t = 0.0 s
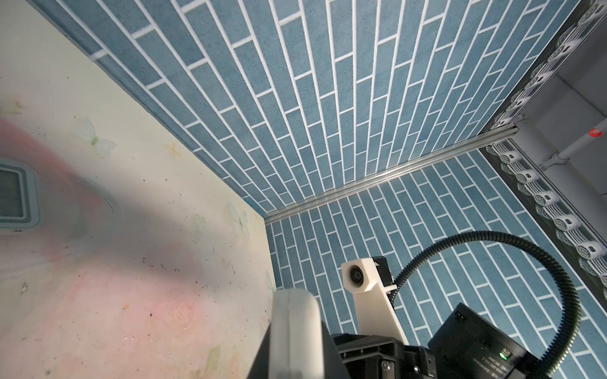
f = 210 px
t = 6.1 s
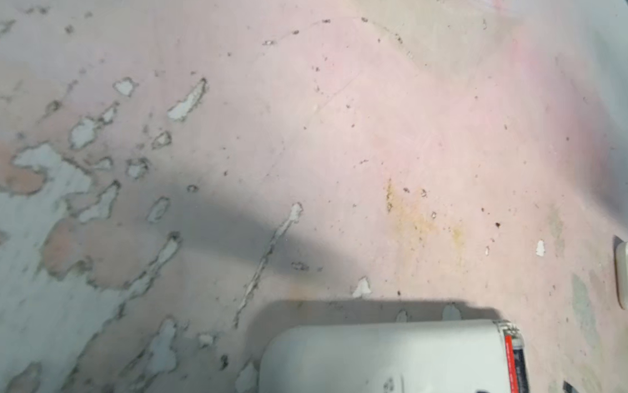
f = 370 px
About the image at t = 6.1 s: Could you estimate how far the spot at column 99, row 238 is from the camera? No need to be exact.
10 cm
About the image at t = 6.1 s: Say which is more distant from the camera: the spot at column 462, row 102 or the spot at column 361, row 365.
The spot at column 462, row 102
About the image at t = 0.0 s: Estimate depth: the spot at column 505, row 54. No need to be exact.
47 cm
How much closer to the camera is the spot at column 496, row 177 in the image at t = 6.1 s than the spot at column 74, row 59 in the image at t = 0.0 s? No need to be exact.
6 cm
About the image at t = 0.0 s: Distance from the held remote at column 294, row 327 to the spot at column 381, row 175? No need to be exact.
81 cm
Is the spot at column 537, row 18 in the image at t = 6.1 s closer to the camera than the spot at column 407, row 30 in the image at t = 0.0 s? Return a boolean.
True
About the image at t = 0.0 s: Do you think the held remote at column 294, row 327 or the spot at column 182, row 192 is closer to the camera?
The held remote at column 294, row 327
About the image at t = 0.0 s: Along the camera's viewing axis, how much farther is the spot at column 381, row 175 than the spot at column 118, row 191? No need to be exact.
53 cm
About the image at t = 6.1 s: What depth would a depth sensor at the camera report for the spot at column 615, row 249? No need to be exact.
29 cm
